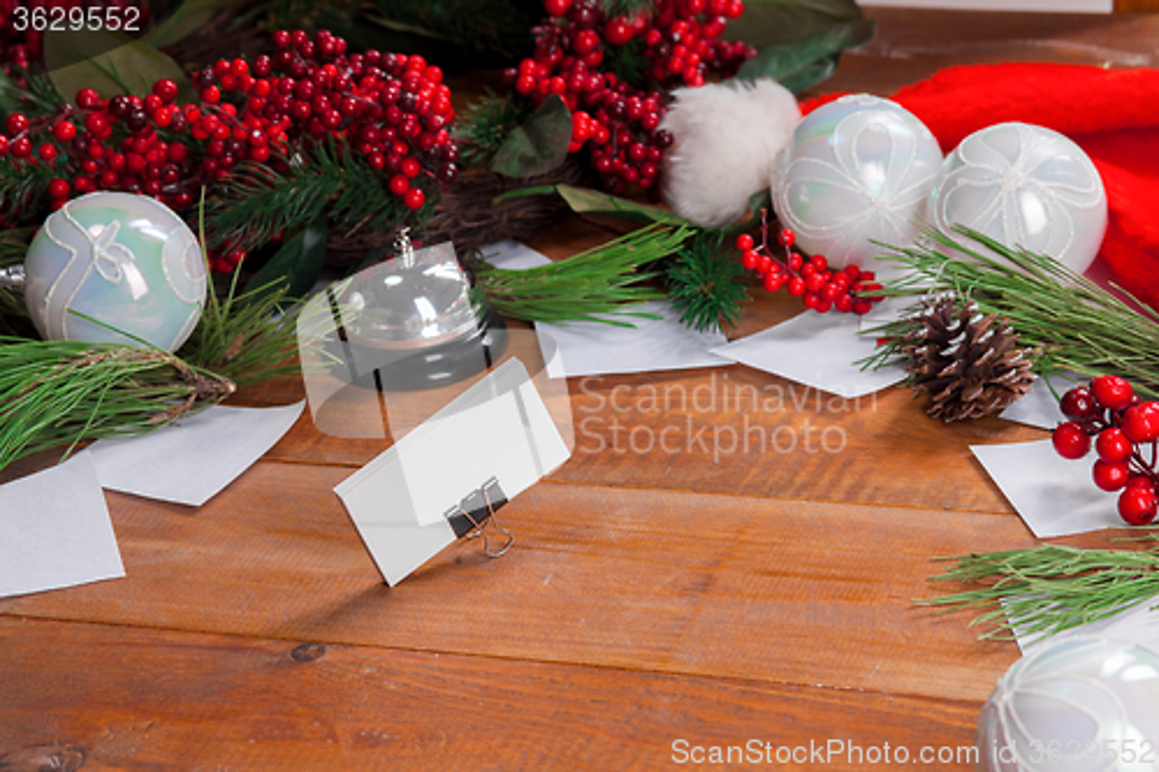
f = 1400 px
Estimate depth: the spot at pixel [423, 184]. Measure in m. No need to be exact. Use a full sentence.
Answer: The spot at pixel [423, 184] sits 0.71 m from the camera.
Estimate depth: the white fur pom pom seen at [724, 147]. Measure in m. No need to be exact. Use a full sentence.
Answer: The white fur pom pom seen at [724, 147] sits 0.72 m from the camera.
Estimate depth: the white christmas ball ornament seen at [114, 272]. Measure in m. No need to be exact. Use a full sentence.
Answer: The white christmas ball ornament seen at [114, 272] sits 0.62 m from the camera.
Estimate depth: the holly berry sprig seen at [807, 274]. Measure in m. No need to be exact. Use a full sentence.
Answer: The holly berry sprig seen at [807, 274] sits 0.69 m from the camera.
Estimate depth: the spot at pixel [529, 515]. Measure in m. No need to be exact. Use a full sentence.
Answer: The spot at pixel [529, 515] sits 0.58 m from the camera.
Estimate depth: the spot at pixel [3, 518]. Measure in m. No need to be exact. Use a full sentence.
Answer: The spot at pixel [3, 518] sits 0.59 m from the camera.
